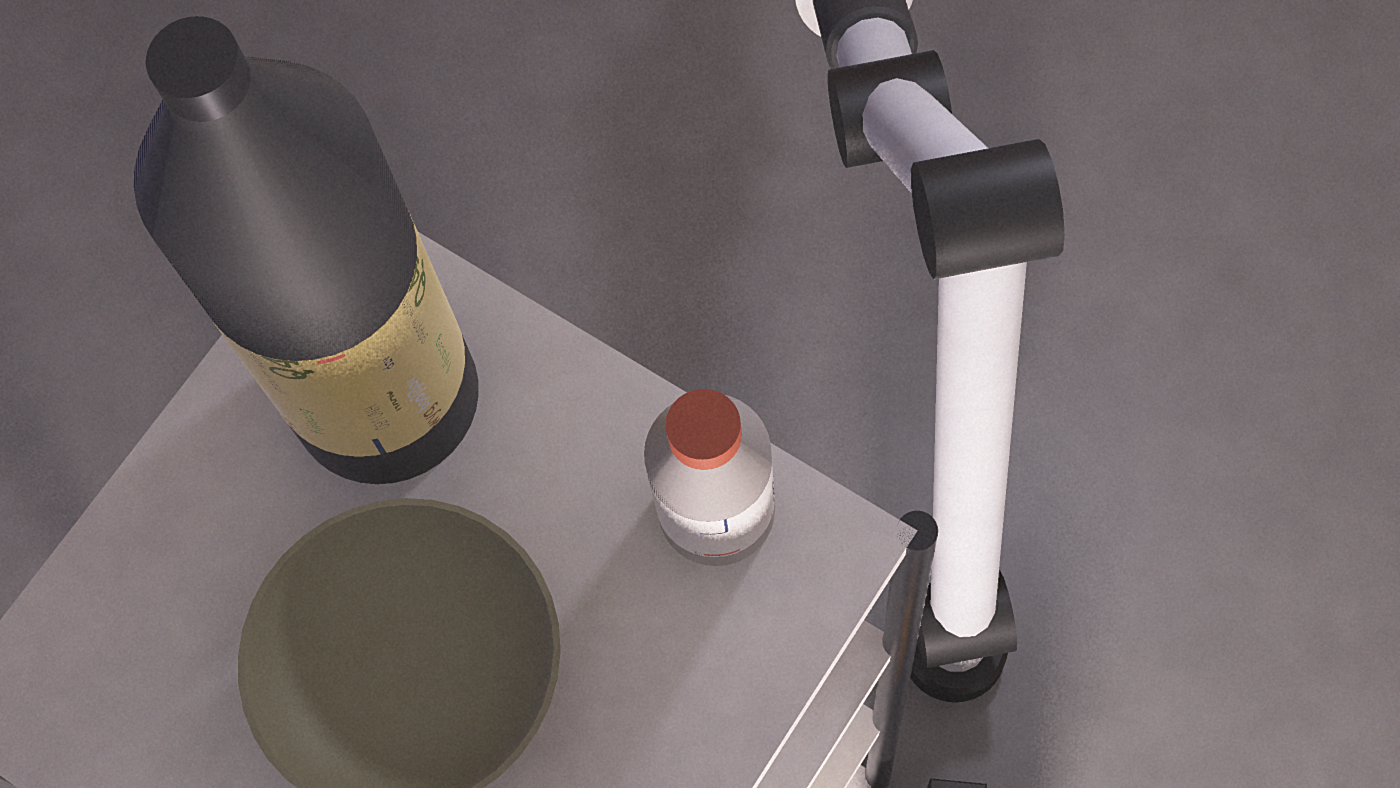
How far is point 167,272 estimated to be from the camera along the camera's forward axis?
1.690m

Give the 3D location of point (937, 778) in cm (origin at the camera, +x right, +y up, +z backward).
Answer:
(17.7, -28.6, -150.9)

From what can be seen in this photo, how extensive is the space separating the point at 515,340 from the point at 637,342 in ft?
2.287

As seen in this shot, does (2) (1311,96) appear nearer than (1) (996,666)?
No

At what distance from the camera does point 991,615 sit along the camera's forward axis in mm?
1408

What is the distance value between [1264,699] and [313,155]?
103.8cm

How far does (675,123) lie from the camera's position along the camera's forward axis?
1.713 meters

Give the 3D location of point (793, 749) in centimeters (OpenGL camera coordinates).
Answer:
(5.0, -19.1, -108.7)

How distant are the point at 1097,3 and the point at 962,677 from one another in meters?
0.608

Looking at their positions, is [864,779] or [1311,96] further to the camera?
[1311,96]

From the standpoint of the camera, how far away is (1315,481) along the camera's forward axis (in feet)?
5.161

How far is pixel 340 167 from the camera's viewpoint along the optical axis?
0.706 m

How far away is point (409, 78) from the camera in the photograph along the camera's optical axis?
174.2 cm

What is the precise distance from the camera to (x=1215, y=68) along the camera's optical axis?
1.703m

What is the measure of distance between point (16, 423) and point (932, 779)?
0.789m

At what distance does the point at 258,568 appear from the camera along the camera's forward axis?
3.007ft

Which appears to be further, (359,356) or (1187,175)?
(1187,175)

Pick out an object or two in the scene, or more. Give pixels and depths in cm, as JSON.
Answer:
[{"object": "bowl", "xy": [399, 651], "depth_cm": 89.5}]
